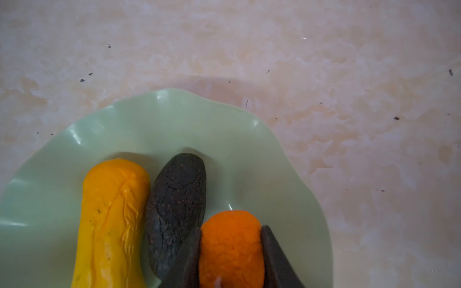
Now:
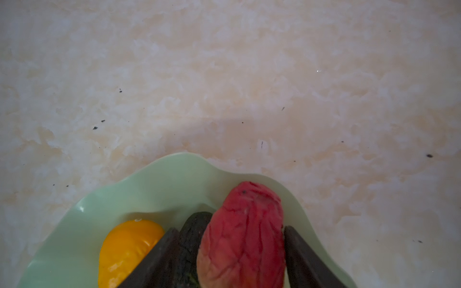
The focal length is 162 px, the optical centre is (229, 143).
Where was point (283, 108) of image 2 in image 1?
[268, 70]
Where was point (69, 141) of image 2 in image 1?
[55, 92]
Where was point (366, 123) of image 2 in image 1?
[343, 88]
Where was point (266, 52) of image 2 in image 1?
[255, 18]
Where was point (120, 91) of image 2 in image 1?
[109, 47]
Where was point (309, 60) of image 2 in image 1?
[296, 29]
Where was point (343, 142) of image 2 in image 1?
[321, 103]
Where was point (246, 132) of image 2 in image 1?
[232, 90]
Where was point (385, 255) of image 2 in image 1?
[352, 202]
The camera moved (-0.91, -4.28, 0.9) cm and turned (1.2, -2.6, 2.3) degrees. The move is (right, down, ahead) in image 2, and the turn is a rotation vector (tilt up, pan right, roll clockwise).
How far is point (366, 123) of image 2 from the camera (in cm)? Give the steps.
In image 1: (343, 88)
Lens distortion: small
Corrected for the turn = (343, 88) rotated by (-1.2, 2.6, -2.3) degrees = (351, 85)
Shift in y = 85 - 123 = -38 px
Pixels from centre = 85 - 143 = -58 px
Depth = (focal length * move down - pixels from centre * move ahead) / shift = (162 * (-4.28) - (-58) * 0.9) / (-38) = (-693.36 - (-52.2)) / (-38) = -641.16 / (-38) = 16.9 cm
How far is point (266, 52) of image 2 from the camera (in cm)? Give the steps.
In image 1: (255, 18)
Lens distortion: small, but non-square pixels can throw off triangulation
Depth ~ 20.7 cm
